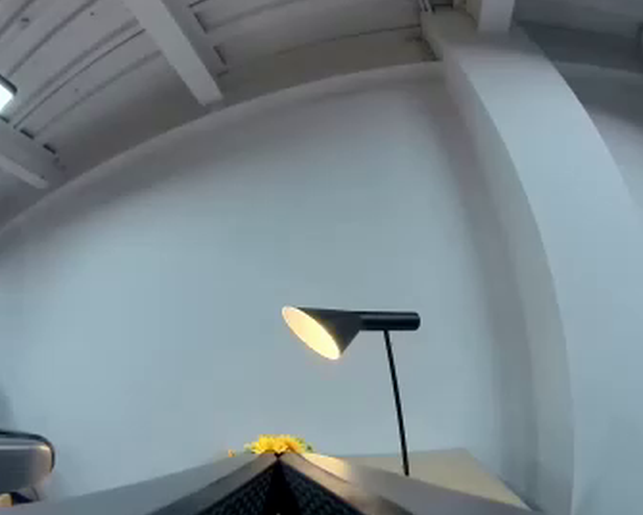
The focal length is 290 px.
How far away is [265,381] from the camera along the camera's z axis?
3.812 ft

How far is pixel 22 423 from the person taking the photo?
1349mm

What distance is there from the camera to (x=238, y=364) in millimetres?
1208

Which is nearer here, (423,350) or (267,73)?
(423,350)

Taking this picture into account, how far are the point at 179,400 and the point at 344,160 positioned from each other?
1446 mm

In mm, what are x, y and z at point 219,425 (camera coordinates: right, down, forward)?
(-458, 767, 1128)

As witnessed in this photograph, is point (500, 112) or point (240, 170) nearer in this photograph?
point (500, 112)

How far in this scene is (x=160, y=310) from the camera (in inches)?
54.30

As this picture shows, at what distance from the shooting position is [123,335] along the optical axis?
1378 millimetres

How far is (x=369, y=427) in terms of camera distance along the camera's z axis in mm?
1030

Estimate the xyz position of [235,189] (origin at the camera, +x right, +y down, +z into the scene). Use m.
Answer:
(-0.452, -0.375, 1.518)

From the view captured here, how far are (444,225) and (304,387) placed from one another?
91.2 centimetres

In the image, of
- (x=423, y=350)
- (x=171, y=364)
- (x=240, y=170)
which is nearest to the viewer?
(x=423, y=350)

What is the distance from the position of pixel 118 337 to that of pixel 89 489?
107.0cm

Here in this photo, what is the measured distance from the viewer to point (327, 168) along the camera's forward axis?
1447 millimetres

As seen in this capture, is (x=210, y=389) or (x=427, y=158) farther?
(x=427, y=158)

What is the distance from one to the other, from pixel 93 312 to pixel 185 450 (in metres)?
1.079

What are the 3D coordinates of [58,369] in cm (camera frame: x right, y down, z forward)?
(-182.1, 71.5, 141.6)

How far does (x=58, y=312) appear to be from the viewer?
1.556 meters

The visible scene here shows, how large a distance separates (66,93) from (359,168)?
81.39 inches

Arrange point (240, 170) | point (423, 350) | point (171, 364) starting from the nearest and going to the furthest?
1. point (423, 350)
2. point (171, 364)
3. point (240, 170)

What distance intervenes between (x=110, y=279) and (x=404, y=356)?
172.0 cm

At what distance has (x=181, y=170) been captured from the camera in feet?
5.427
